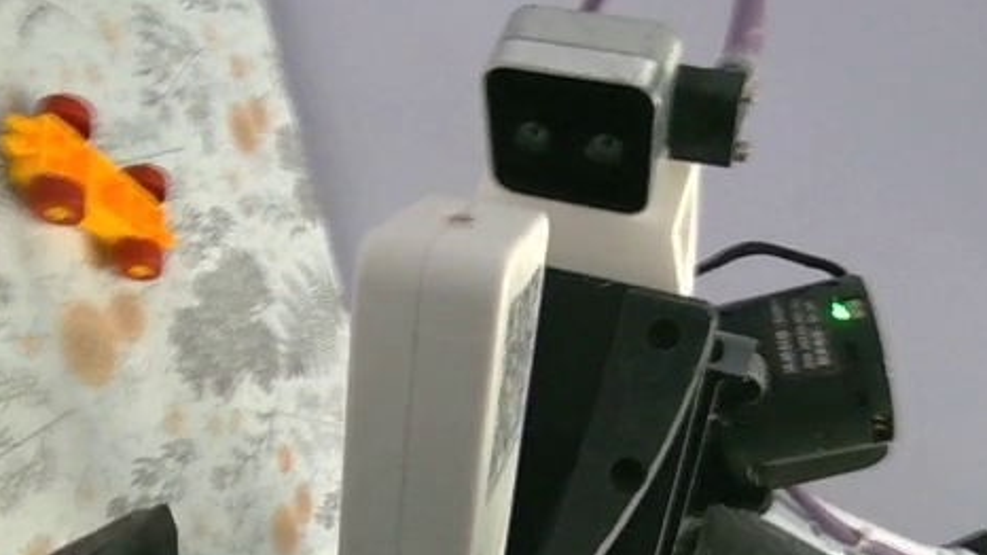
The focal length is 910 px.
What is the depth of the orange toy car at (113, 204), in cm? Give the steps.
Actual span: about 10.1 cm
Edges: (15, 115), (166, 253)
Span in the image = sqrt((166 - 15)^2 + (253 - 115)^2) = 205 px
Depth = focal length * actual span / span in the image = 910 * 10.1 / 205 = 44.8 cm
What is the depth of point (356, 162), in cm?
81.8
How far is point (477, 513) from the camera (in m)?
0.114
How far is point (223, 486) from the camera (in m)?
0.577
